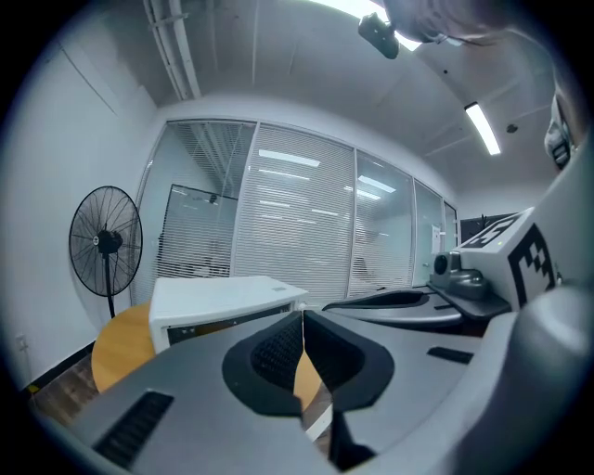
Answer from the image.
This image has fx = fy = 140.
Input: In terms of depth, which comes first from the camera: the spot at pixel (197, 250) or the microwave at (218, 301)?
Output: the microwave at (218, 301)
Input: How far apart are the spot at pixel (355, 271) and the microwave at (218, 301) in real space, point to point?
Output: 1.32m
Input: What's the distance between the spot at pixel (313, 154) and the spot at pixel (358, 198)?
Output: 0.66m
Input: Is the spot at pixel (355, 271) less than 1.1m out from the lens? True or false?
Output: false
Input: Determine whether the spot at pixel (183, 193) is positioned at a distance of less than 0.4m from the camera. True or false?
Output: false
Input: Work out how far the spot at pixel (358, 198) is from the camera's viewpoint.
Output: 1.40m
Input: Is the camera more than 2.3m away from the spot at pixel (313, 154)? True or false?
Output: false
